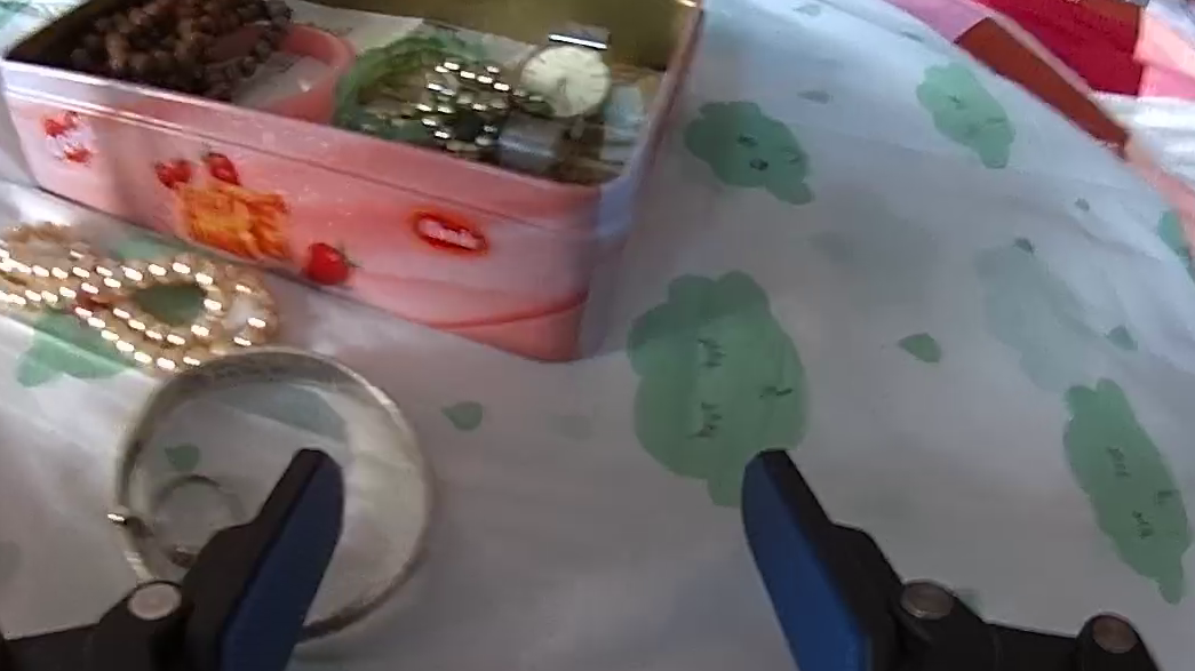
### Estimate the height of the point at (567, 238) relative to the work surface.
Approx. 3.5 centimeters

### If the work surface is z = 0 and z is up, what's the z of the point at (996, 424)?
Approx. 0.0 centimeters

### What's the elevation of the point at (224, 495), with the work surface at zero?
Approx. 0.0 centimeters

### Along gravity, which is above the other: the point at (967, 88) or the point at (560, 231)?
The point at (560, 231)

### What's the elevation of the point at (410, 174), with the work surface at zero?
Approx. 4.2 centimeters

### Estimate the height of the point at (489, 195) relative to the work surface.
Approx. 4.1 centimeters

